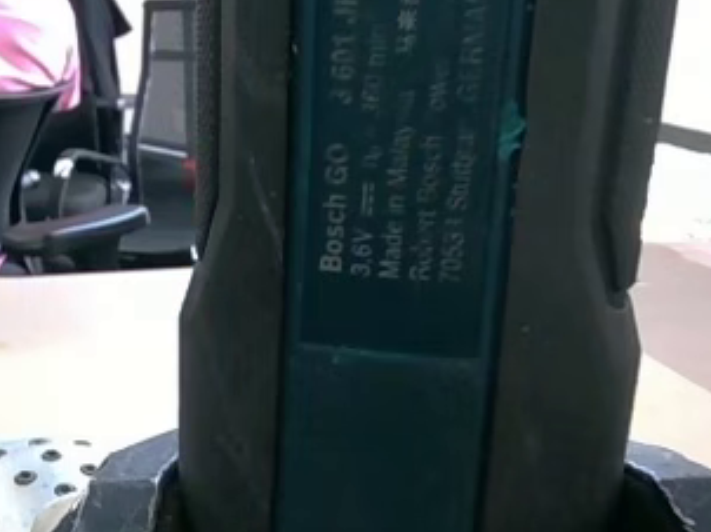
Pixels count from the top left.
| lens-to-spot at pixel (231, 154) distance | 6.5 cm |
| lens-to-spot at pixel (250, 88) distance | 6.4 cm |
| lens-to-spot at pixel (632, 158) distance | 6.5 cm |
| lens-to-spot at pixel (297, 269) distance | 6.4 cm |
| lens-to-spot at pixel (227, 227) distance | 6.6 cm |
